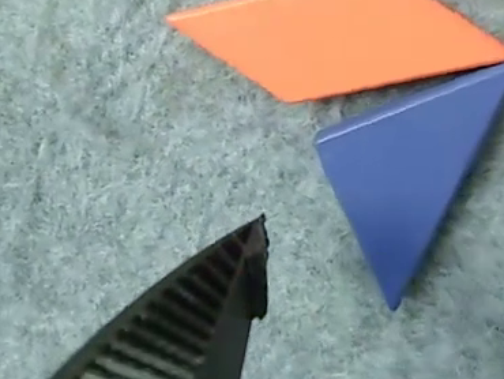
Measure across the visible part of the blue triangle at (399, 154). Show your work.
Real size ≈ 3.0 cm
Endpoints: (339, 124), (459, 185)
Size in the image = √((459 − 339)² + (185 − 124)²) = 135 px
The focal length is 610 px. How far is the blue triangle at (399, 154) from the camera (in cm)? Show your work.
Distance from the camera = focal length × real size ÷ size in the image = 610 × 3.0 ÷ 135 = 13.6 cm
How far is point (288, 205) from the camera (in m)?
0.15
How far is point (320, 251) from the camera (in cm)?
15.6
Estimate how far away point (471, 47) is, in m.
0.13
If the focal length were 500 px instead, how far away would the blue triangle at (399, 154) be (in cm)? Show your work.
Distance from the camera = focal length × real size ÷ size in the image = 500 × 3.0 ÷ 135 = 11.1 cm
